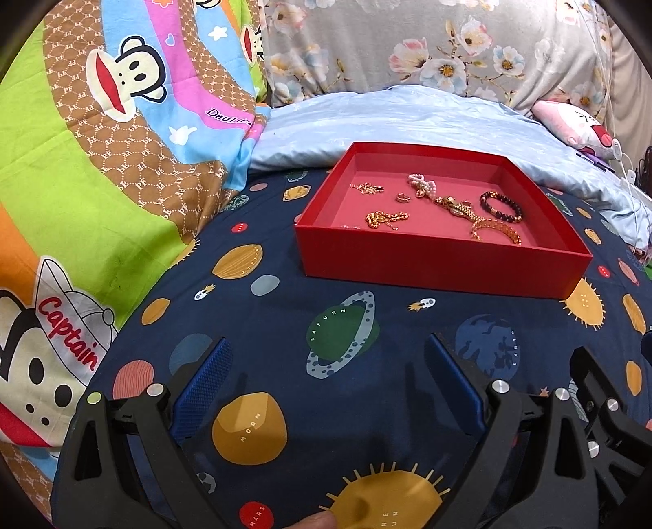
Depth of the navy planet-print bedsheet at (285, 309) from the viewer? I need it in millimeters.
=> 181 millimeters.
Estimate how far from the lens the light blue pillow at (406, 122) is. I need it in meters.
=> 0.496 meters.
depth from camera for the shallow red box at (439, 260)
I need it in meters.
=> 0.156 meters.
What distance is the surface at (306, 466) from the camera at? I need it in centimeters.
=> 9.8 centimeters.
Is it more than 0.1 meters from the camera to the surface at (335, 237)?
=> Yes.
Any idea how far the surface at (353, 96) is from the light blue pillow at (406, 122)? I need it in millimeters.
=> 524 millimeters.
